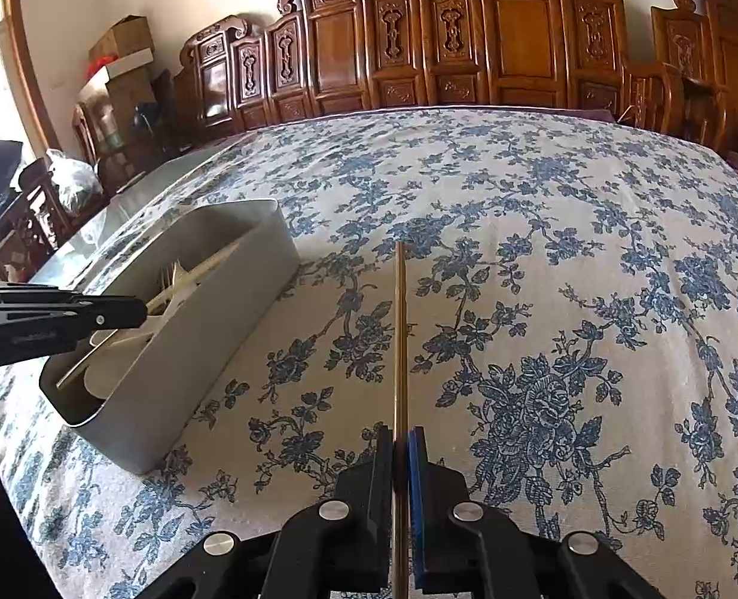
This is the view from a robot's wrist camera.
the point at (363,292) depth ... 24.7 cm
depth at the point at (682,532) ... 8.7 cm
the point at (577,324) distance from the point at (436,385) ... 9.1 cm
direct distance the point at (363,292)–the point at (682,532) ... 23.0 cm
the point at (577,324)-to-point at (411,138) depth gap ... 31.3 cm
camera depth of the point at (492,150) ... 41.2 cm
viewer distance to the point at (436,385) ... 17.8 cm
